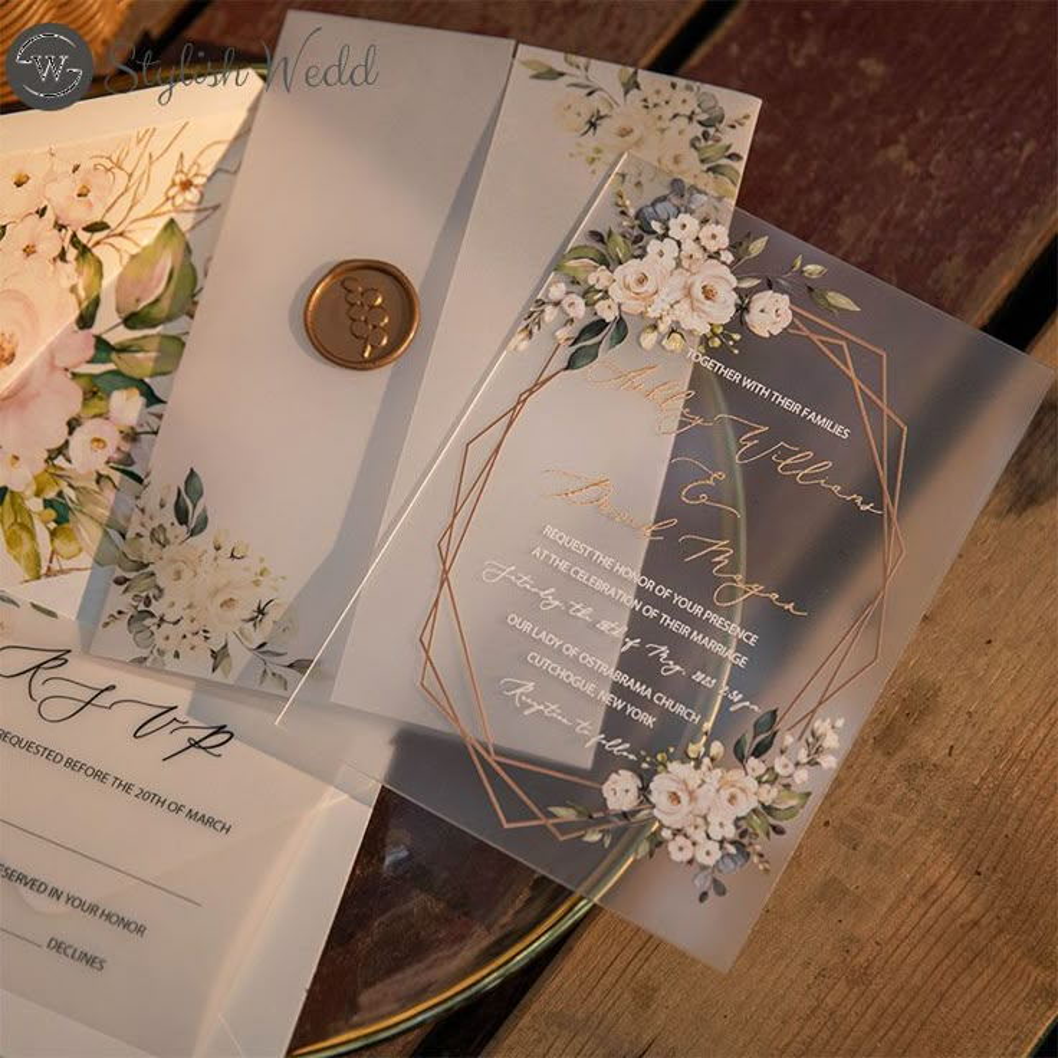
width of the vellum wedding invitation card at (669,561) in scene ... 4.9 in
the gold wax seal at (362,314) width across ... 1.1 in
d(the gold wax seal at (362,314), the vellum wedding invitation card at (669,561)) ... 4.0 in
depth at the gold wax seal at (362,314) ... 15.8 in
